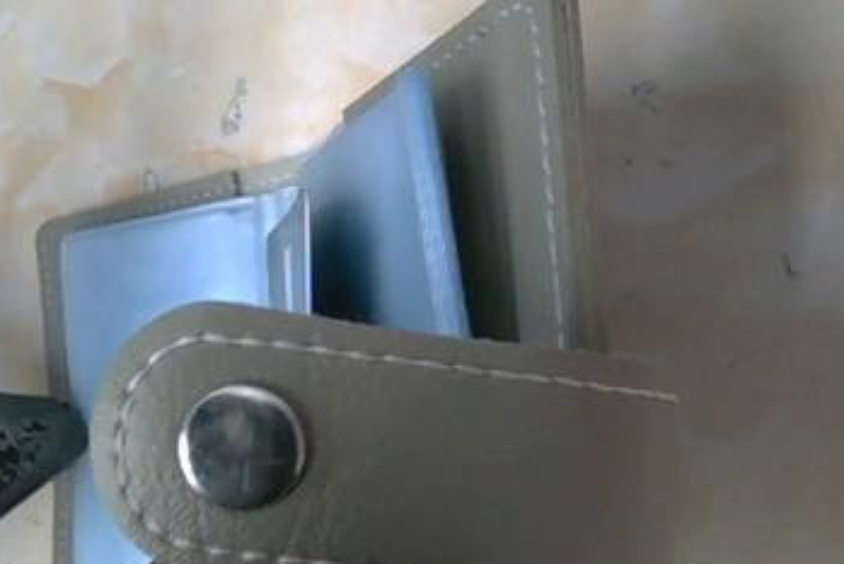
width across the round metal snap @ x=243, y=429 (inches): 0.4
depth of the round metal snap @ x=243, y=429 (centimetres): 8.3
